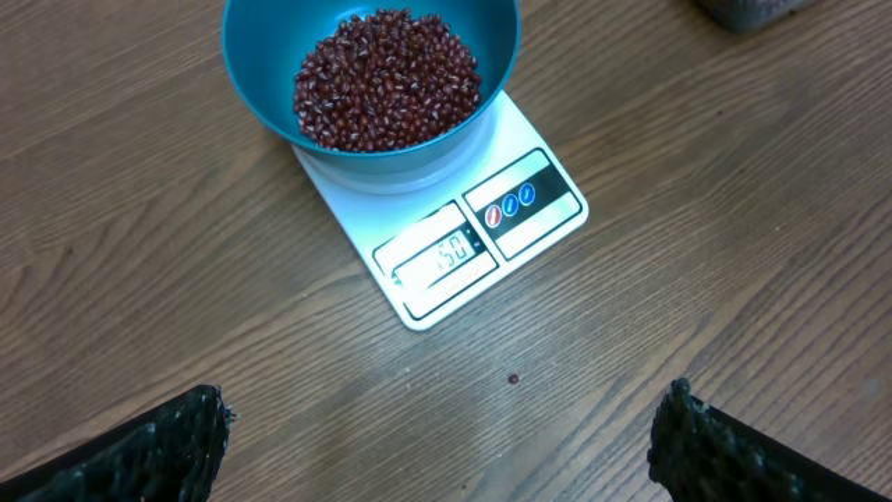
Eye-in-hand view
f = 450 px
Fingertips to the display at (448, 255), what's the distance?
212 mm

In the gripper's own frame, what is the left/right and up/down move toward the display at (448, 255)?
right by 1 mm, then down by 64 mm

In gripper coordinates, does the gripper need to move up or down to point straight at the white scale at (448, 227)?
down

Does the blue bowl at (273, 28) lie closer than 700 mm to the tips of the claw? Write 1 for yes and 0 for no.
1

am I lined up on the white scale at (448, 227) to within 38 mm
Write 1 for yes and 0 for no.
0

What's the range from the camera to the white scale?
308 mm

